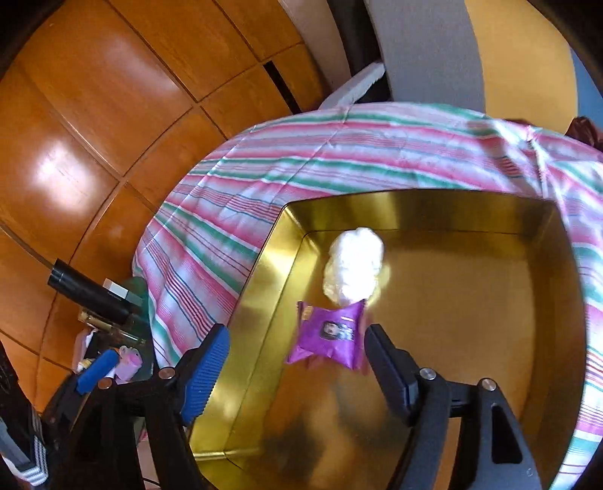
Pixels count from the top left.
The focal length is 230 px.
What distance is the purple packet at (330,336) from the camera at (metres)? Tell me briefly.
=> 0.165m or so.
Determine whether the surface at (343,75) or the gold tin at (471,302) is closer to the camera. Tell me briefly.
=> Going with the gold tin at (471,302).
need distance the white wad at (354,270) to the gold tin at (471,302)
(in metres) Answer in a sentence.
=> I'd say 0.107m.
the depth at the surface at (195,176) (metres)? Tell me briefly.
=> Around 0.617m.
Depth to the white wad at (354,270), please. (in metres) Tell me briefly.
=> 0.188m.
